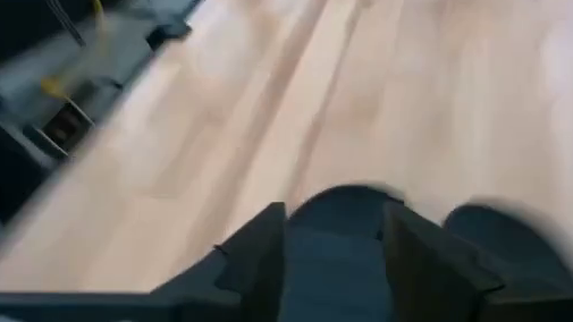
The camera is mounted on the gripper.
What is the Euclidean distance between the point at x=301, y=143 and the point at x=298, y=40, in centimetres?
Looks like 16.1 cm.
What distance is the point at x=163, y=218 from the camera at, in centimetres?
30.9 cm, roughly.
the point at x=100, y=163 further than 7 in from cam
Yes.
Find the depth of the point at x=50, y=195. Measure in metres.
It's 0.351 m away.
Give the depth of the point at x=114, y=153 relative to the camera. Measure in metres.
Maybe 0.370 m.
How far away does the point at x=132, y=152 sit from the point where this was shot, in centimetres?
Somewhere near 36.5 cm.
